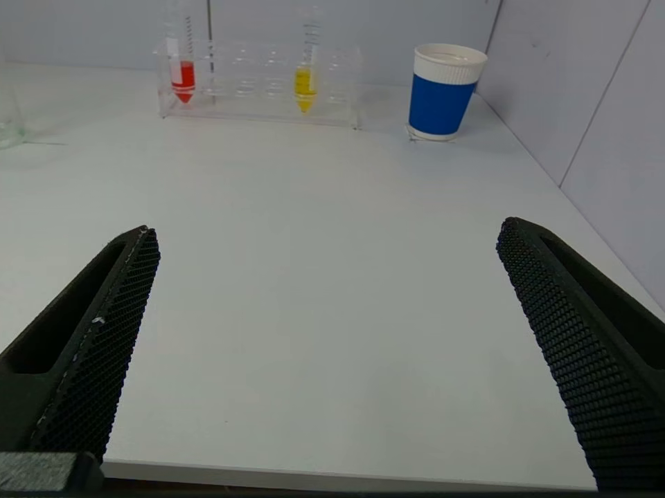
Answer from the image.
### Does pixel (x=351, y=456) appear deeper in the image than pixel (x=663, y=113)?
No.

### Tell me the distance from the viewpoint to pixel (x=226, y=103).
21.4 inches.

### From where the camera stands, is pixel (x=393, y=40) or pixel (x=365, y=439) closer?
Pixel (x=365, y=439).

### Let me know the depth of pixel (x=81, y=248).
12.5 inches.

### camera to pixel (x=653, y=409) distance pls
2.8 inches.

